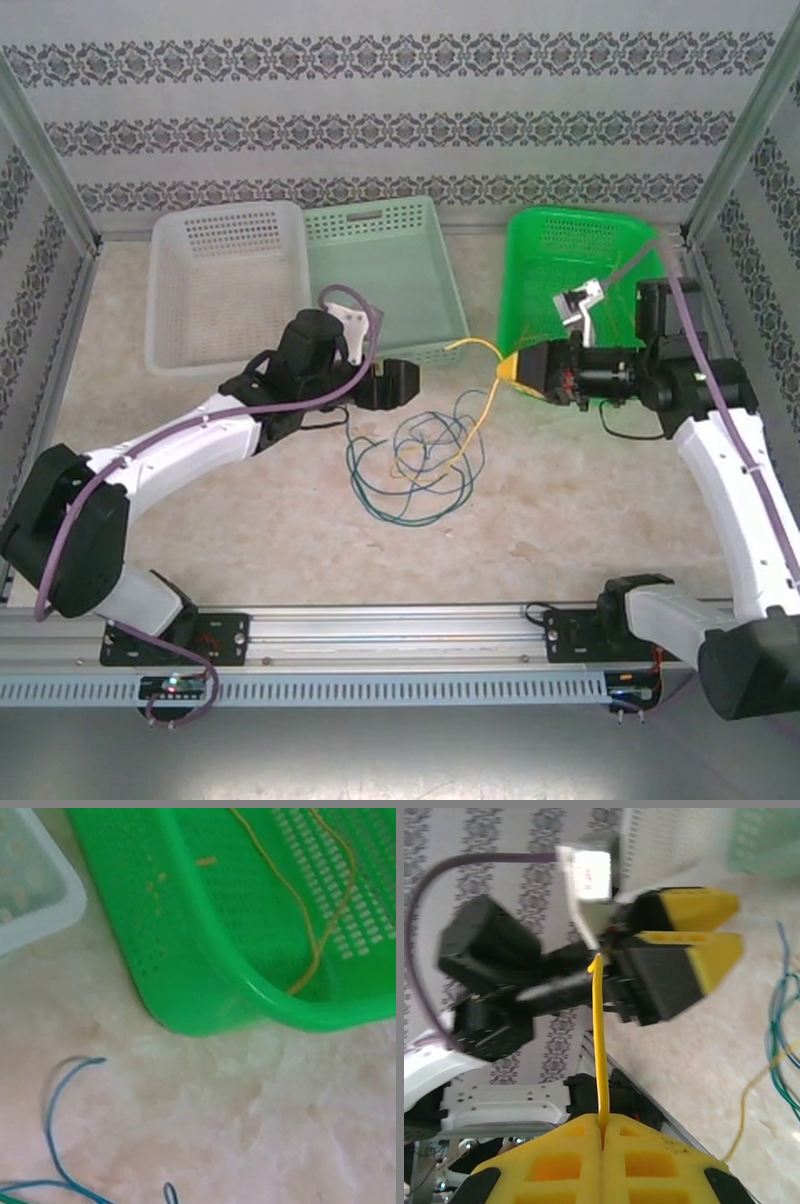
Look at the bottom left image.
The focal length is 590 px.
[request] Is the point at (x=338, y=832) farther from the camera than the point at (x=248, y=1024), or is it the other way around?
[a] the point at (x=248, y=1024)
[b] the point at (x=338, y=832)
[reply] b
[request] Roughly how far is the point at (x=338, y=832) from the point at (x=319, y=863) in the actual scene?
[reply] 2.6 cm
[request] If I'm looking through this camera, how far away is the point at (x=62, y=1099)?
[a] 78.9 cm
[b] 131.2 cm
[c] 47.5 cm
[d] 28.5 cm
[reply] d
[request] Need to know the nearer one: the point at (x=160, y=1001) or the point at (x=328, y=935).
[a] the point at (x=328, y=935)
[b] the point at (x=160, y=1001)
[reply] b
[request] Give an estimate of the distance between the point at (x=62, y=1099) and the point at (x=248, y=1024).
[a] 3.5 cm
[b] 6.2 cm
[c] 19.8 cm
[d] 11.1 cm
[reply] d
